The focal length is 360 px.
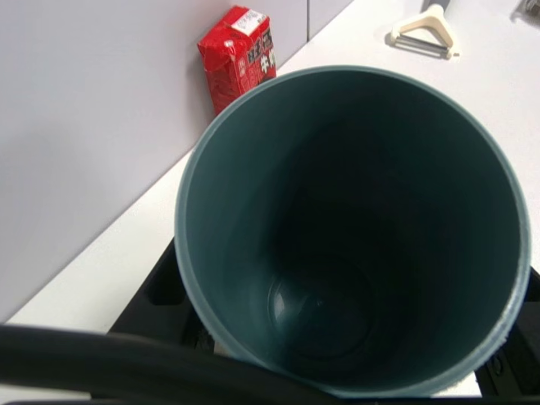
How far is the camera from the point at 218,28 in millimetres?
260

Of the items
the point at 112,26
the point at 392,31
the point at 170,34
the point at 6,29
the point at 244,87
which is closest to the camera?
the point at 6,29

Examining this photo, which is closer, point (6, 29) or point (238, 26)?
point (6, 29)

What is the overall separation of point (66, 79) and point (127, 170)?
0.084m

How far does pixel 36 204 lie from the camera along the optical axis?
9.24 inches

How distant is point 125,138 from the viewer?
0.260m

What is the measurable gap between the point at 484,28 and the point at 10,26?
40.2 centimetres

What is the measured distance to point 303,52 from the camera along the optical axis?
367mm

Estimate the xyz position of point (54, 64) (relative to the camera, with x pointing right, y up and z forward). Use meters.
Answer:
(-0.113, 0.073, 0.198)

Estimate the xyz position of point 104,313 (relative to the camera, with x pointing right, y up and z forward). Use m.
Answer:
(-0.113, -0.076, 0.257)

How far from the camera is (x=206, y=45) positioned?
0.830 feet

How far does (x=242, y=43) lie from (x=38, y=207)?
170 millimetres

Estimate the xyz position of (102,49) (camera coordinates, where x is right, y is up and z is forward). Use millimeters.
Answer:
(-95, 87, 213)

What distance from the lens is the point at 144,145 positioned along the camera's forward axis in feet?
0.914

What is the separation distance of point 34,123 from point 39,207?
57 millimetres

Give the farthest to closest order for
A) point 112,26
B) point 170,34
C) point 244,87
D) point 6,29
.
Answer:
1. point 244,87
2. point 170,34
3. point 112,26
4. point 6,29

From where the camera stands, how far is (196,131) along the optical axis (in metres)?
0.314

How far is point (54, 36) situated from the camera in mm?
191

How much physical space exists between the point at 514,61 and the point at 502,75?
0.026 meters

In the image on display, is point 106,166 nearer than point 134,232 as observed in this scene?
Yes

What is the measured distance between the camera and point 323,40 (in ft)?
1.222

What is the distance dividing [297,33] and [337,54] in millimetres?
45

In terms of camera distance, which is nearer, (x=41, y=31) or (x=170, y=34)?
(x=41, y=31)
